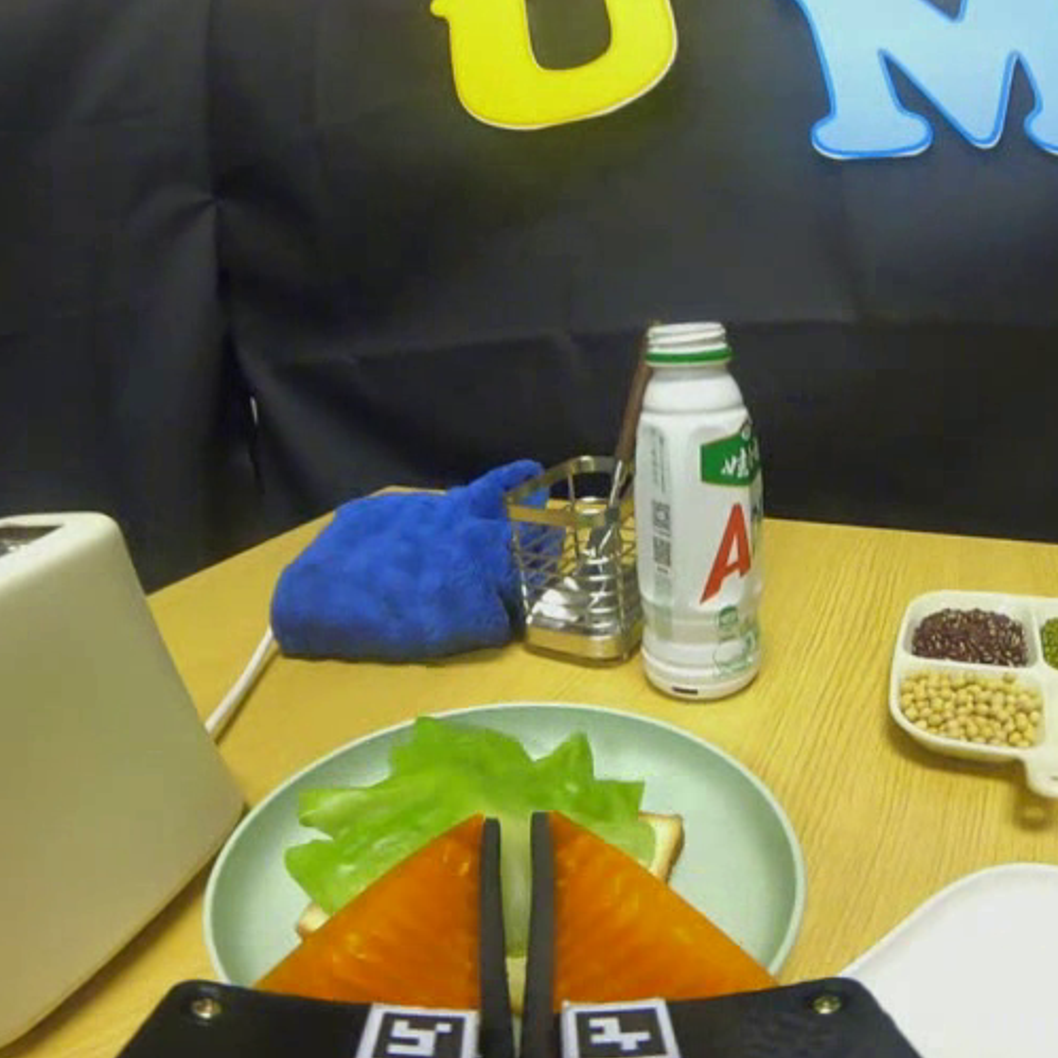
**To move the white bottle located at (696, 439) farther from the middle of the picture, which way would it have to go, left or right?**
Right.

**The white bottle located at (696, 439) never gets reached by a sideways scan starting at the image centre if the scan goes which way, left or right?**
Left.

